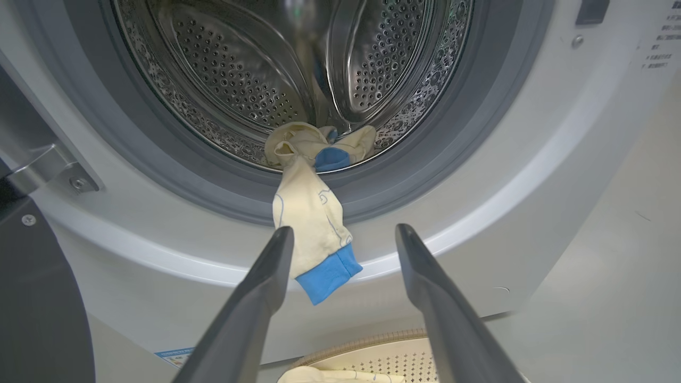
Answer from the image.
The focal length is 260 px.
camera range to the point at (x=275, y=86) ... 20 in
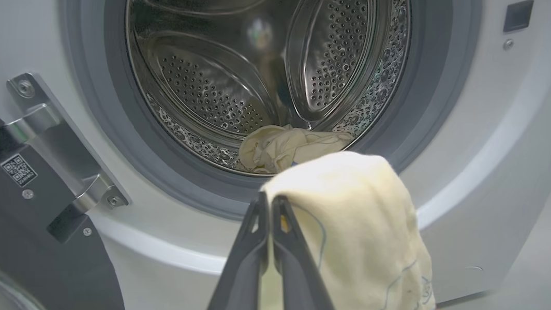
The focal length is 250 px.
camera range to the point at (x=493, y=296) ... 18 in
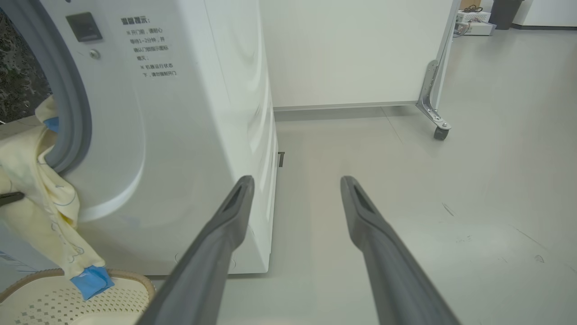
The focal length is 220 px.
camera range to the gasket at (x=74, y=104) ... 8 in
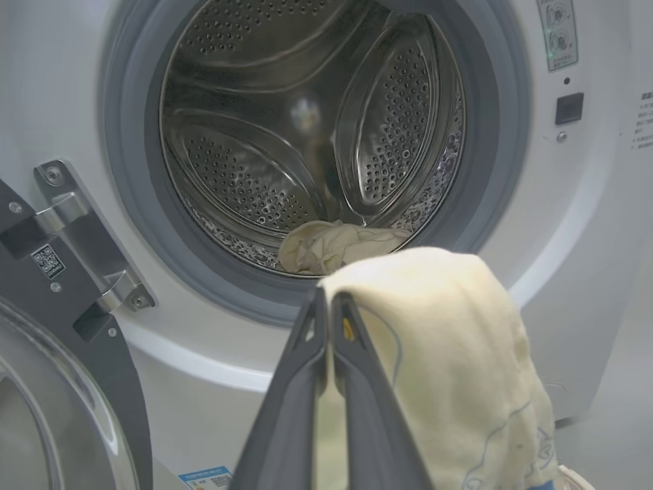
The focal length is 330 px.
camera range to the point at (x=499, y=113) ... 9 in
